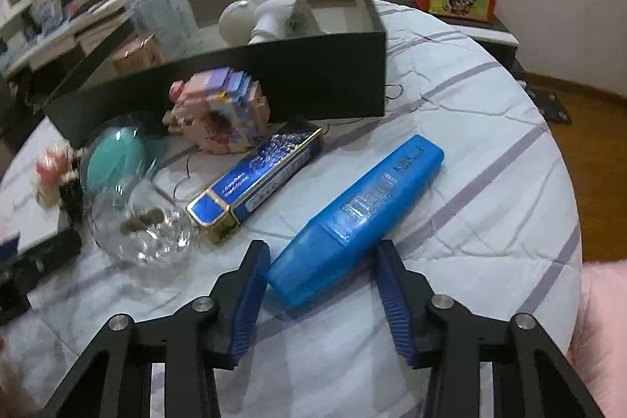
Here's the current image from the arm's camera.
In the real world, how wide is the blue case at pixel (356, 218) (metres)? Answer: 0.025 m, roughly.
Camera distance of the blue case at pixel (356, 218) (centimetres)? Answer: Roughly 11.2 cm from the viewpoint.
